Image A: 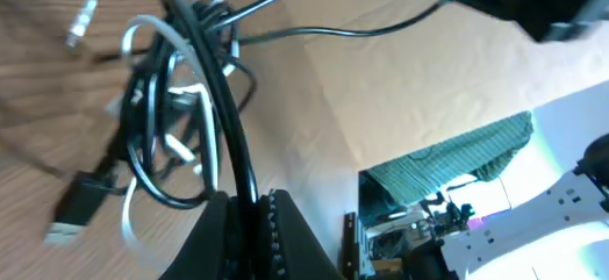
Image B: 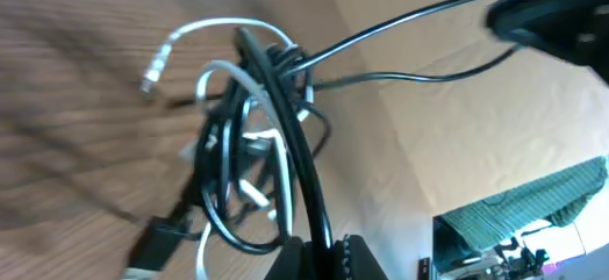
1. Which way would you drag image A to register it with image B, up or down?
Down.
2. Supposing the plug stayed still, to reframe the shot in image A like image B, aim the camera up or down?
Up.
